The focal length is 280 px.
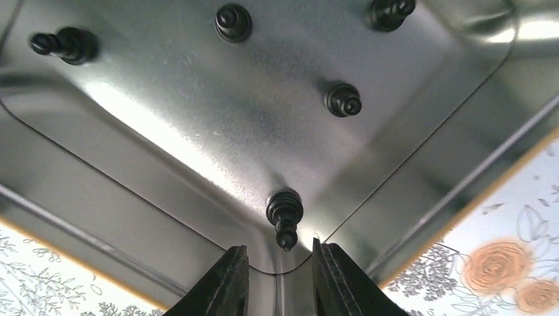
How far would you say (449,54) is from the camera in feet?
0.424

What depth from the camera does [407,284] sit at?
0.179 m

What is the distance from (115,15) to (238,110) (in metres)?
0.066

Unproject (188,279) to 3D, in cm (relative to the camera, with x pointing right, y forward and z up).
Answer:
(-4.2, 12.9, -5.5)

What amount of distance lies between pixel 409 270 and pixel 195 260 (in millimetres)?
129

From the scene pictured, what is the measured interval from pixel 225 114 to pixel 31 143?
0.094 metres

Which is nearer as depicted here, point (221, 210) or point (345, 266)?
point (345, 266)

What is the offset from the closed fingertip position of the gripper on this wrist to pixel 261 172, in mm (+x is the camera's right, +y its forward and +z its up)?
(-12, 52, 28)

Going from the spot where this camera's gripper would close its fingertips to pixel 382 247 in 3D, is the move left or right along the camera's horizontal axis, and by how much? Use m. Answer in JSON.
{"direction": "right", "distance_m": 0.041}

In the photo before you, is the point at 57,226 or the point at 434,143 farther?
the point at 434,143

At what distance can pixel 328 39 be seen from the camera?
12.7 centimetres

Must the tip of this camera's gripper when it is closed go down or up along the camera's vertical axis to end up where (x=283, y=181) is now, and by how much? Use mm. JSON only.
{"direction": "up", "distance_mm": 23}

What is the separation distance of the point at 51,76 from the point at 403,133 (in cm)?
17.0

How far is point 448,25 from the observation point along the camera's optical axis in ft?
0.411

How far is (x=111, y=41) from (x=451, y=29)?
0.499ft

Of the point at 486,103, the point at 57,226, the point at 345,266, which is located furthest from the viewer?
the point at 486,103

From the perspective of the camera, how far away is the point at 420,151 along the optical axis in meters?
0.144

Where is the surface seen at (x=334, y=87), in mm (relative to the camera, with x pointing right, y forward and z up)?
(25, 132, 34)

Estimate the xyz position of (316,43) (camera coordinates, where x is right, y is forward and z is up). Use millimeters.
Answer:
(16, 127, 53)

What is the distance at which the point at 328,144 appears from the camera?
0.469ft

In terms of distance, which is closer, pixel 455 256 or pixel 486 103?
pixel 486 103

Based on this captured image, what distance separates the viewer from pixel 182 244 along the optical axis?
0.487 ft

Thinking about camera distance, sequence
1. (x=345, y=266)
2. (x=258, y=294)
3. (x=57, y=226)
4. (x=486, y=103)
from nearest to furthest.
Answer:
(x=345, y=266) → (x=57, y=226) → (x=486, y=103) → (x=258, y=294)

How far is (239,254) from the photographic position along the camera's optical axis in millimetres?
84

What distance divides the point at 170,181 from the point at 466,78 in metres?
0.155

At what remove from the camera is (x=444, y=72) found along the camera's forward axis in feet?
0.433

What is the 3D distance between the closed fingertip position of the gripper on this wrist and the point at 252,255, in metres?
0.074
